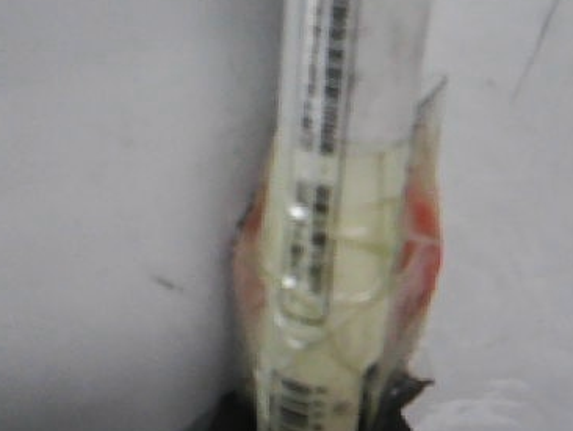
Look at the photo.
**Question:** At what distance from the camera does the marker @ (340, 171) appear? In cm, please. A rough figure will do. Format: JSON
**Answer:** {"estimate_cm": 8}

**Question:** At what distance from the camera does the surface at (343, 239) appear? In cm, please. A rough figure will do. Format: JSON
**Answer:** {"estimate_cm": 8}

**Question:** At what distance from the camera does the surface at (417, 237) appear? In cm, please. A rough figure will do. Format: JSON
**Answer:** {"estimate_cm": 10}

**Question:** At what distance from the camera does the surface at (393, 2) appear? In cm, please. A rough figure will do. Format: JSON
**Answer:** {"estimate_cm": 8}

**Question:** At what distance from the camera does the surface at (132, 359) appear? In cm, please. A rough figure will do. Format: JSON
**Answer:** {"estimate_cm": 11}

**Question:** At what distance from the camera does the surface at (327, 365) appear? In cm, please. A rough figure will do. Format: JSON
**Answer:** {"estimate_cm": 9}

